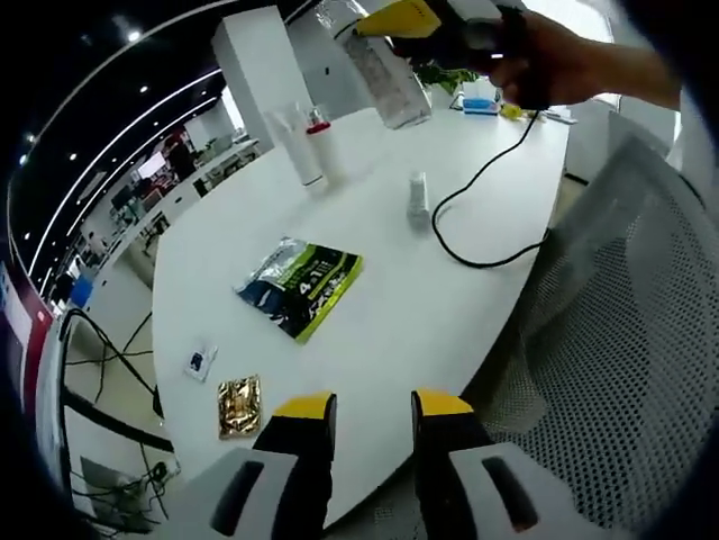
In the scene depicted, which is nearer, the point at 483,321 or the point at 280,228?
the point at 483,321

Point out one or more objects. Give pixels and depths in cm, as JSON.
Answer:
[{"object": "vial", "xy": [418, 199], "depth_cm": 28.9}]

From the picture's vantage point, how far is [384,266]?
10.27 inches

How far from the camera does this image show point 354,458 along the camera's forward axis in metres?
0.14

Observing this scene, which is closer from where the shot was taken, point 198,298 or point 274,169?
point 198,298

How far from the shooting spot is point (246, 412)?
182 millimetres

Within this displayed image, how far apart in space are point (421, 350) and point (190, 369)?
0.938ft

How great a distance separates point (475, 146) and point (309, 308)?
496 mm

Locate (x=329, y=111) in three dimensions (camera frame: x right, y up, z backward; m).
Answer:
(-0.611, 2.583, -2.836)

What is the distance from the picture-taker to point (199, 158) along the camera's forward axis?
2940 millimetres

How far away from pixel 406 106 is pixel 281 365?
232 millimetres

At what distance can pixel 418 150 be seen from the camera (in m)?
0.47

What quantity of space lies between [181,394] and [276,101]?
2980mm

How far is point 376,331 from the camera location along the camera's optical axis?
8.33 inches

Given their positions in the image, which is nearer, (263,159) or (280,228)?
(280,228)

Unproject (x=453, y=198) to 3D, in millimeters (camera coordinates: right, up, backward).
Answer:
(121, 126, -317)

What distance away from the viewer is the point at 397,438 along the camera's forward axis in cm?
14.7

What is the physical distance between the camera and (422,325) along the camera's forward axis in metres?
0.20
